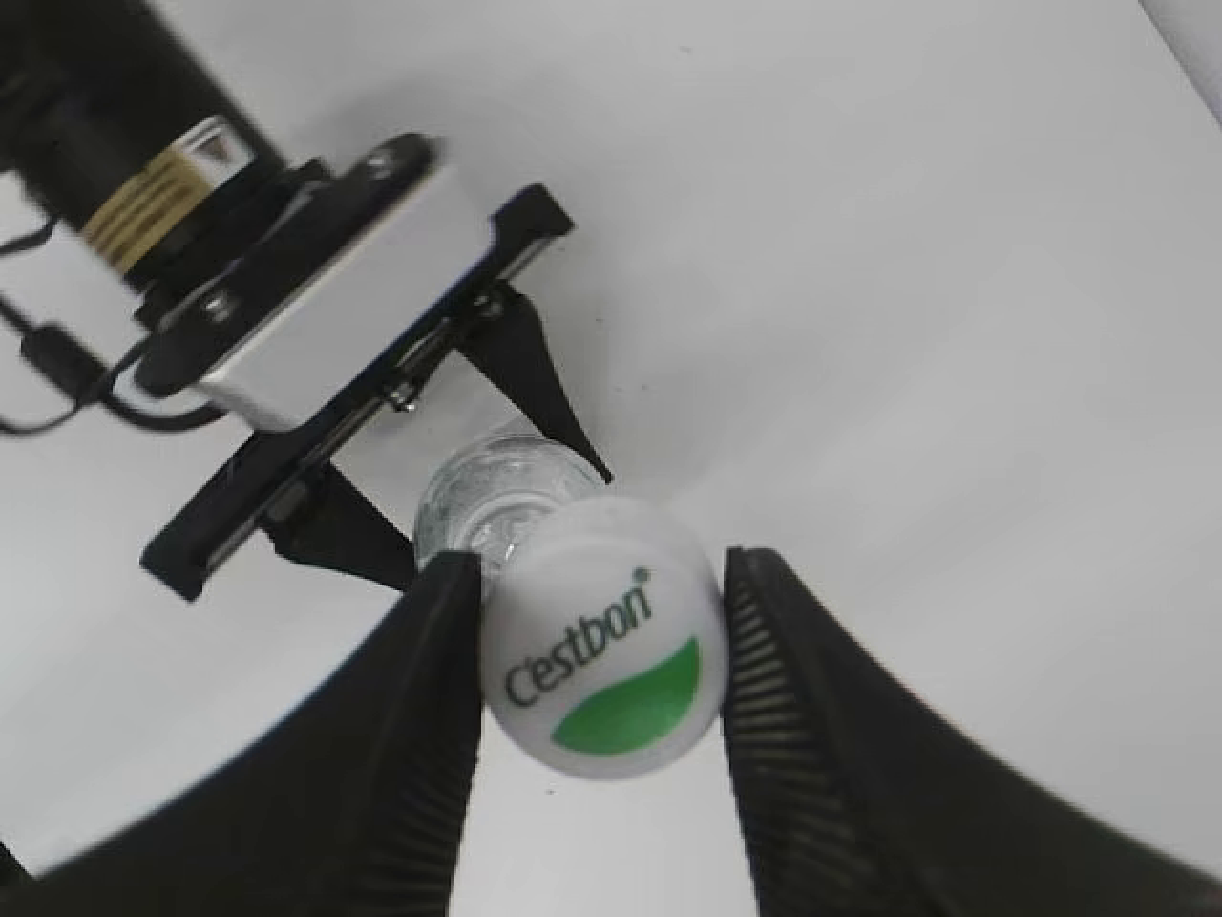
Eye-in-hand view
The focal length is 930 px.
Width-wise, the white cap comes in at 0.028m.
The z-distance from the camera to the white cap is 0.105m.
